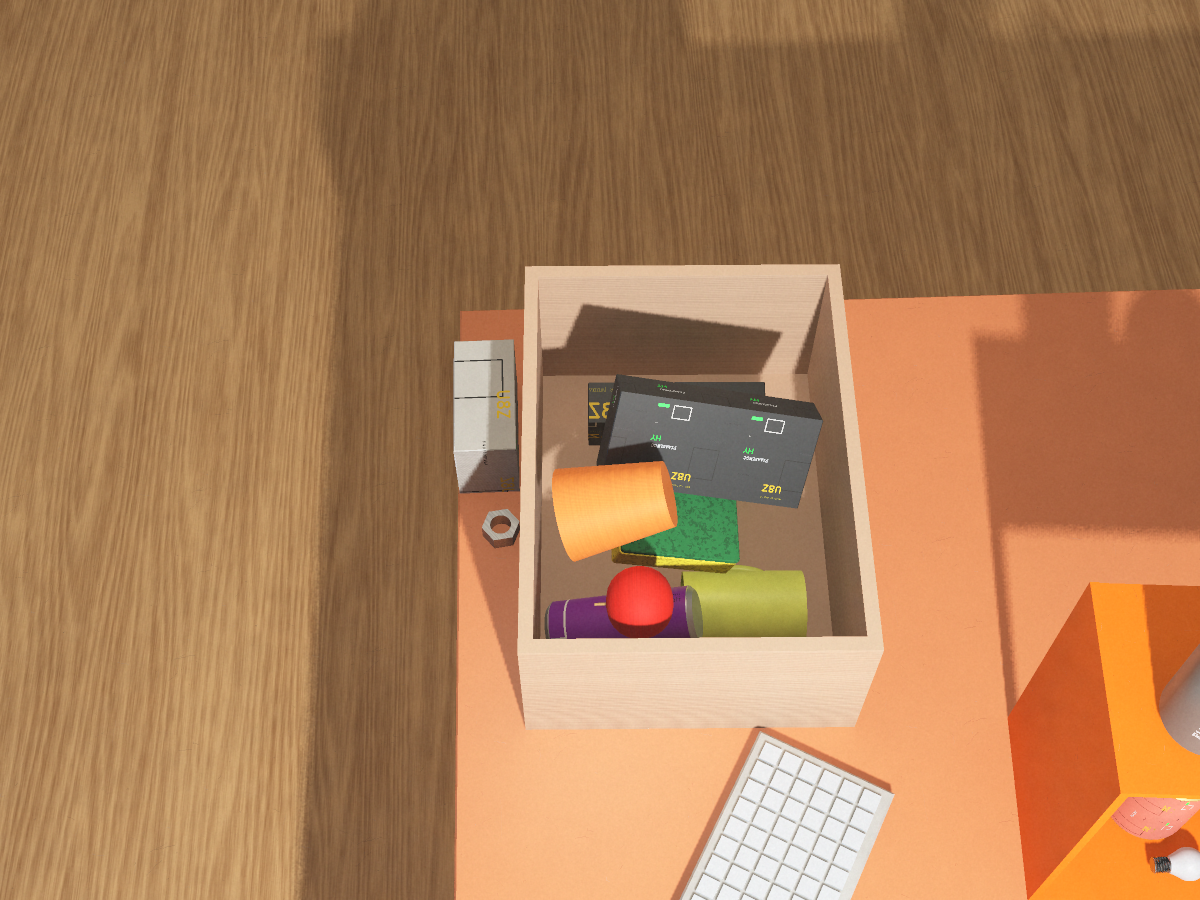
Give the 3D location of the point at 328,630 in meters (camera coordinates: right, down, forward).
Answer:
(-0.389, 0.258, 2.211)

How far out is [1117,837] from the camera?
134.9cm

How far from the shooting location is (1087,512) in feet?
5.009

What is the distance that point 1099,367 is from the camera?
63.69 inches

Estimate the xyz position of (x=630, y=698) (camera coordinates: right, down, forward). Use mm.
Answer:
(27, 217, 1346)

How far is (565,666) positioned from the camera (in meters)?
1.286

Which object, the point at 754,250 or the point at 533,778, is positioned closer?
the point at 533,778

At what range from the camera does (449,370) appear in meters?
2.447

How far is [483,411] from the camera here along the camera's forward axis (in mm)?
1491

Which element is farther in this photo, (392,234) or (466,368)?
(392,234)

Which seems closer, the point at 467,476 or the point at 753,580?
the point at 753,580

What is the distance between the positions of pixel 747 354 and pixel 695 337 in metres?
0.063

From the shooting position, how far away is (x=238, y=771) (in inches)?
82.73

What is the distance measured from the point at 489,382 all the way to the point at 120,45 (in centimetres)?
166.3

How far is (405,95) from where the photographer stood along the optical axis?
2.758 m

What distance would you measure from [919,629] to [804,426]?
9.64 inches

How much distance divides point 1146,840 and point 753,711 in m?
0.358
